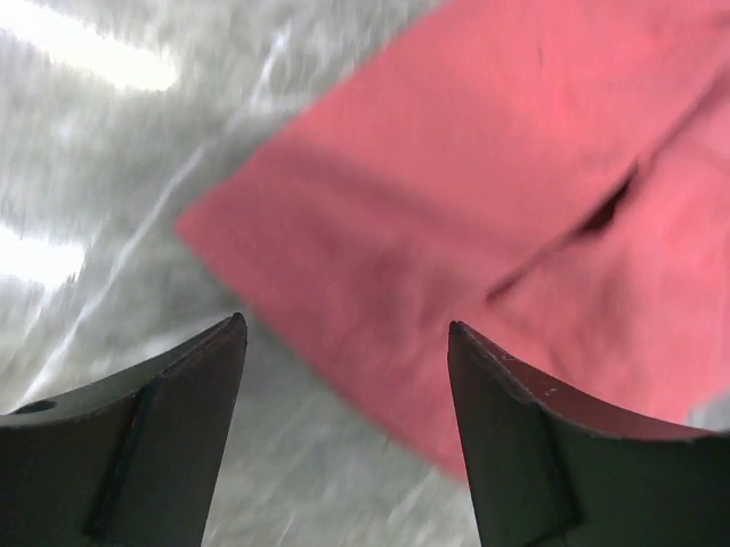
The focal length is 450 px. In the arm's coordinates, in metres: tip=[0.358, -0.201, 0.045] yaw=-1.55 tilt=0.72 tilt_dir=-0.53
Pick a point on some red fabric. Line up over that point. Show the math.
Red fabric: at (441, 179)
Where the gripper would land: (316, 301)
Gap right in the picture ≈ 0.052 m
Gap up in the picture ≈ 0.046 m
Picture right, in the arm's axes = (cos(yaw), sin(yaw)) = (cos(-1.55), sin(-1.55)) = (0.021, -1.000)
Picture up, in the arm's axes = (-sin(yaw), cos(yaw)) = (1.000, 0.021)
Move = gap right × picture right + gap up × picture up = 0.052 × (0.021, -1.000) + 0.046 × (1.000, 0.021) = (0.047, -0.051) m
New position = tip + move = (0.358, -0.201) + (0.047, -0.051) = (0.405, -0.252) m
Distance to move = √(0.047² + (-0.051)²) = 0.069 m
Already lined up (within 0.02 m)? 0.069 ≥ 0.02, so no
